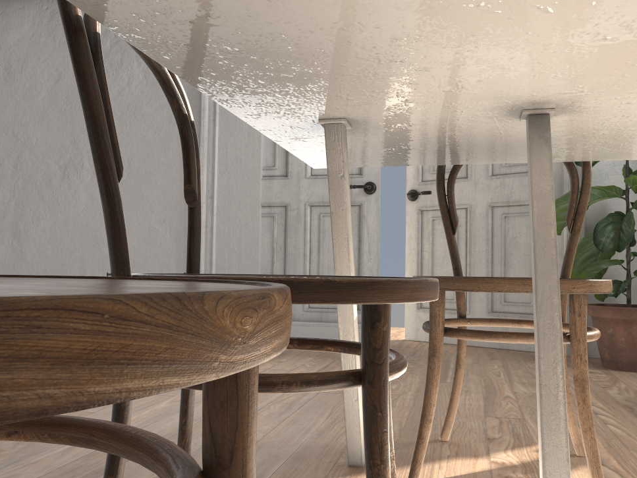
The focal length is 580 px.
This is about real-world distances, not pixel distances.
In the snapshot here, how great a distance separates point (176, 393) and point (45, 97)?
3062 millimetres

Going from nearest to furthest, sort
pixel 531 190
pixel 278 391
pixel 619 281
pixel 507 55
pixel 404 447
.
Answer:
pixel 278 391 → pixel 507 55 → pixel 531 190 → pixel 404 447 → pixel 619 281

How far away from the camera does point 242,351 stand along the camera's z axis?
0.67 feet

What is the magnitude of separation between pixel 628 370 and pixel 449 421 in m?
1.66

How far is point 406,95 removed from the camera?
0.97m

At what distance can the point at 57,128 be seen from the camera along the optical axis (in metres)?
4.26

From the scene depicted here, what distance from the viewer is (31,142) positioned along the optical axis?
169 inches

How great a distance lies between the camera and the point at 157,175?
4.03 metres

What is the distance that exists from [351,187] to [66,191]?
6.86 feet

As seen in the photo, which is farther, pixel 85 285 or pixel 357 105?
pixel 357 105

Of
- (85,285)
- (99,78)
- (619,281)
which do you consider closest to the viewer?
(85,285)

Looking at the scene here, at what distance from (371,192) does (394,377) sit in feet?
9.70

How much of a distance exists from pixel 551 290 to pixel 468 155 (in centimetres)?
61

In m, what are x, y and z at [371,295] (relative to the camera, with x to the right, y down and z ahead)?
(0.06, 0.06, 0.66)

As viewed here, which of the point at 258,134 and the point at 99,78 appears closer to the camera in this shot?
the point at 99,78

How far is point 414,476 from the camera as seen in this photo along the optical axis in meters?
1.22

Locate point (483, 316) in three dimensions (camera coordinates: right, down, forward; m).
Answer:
(1.03, 0.48, 3.63)

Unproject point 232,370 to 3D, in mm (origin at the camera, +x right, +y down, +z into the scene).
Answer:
(-30, 45, 200)

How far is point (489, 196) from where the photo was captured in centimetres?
365

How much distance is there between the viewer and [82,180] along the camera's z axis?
13.7ft

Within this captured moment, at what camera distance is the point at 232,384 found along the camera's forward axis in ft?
1.11

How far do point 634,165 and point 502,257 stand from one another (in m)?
0.89

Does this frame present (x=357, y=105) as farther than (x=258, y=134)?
No
